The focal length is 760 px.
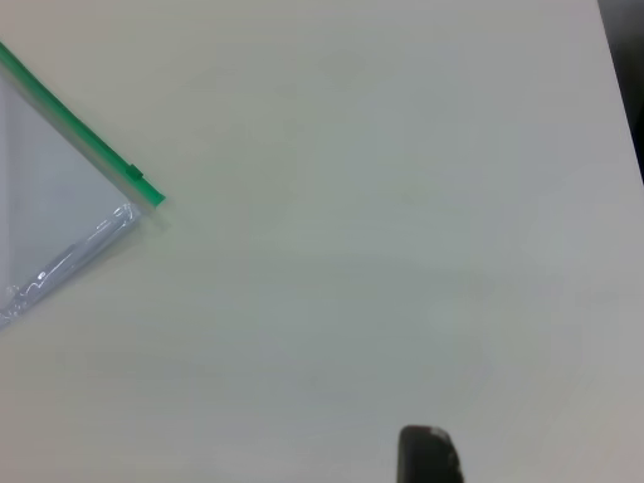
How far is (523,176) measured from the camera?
0.591 meters

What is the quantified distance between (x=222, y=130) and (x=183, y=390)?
217mm

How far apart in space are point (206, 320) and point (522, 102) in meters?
0.315

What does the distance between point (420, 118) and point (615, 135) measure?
15.3 centimetres

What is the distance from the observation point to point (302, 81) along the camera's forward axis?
63.2 cm

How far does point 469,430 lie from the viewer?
0.478 meters

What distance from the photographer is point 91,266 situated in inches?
20.69

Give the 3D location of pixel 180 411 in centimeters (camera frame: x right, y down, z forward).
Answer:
(-8.9, 10.7, 47.3)

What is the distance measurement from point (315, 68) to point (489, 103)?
145 millimetres

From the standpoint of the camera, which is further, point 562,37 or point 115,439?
point 562,37

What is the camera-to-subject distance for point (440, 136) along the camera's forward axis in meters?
0.608

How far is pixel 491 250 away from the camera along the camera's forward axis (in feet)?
1.812

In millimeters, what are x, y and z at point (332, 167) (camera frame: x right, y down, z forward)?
(8, -56, 585)

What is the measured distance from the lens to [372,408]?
48.2cm

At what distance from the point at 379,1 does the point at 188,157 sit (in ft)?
0.777

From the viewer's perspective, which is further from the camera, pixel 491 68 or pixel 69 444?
pixel 491 68

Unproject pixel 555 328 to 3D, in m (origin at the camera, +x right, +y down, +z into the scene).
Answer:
(0.156, 0.059, 0.522)

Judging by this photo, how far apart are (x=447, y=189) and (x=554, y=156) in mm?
92

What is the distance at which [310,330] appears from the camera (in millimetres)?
509

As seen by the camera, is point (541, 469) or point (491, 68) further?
point (491, 68)

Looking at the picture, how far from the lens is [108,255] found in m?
0.531
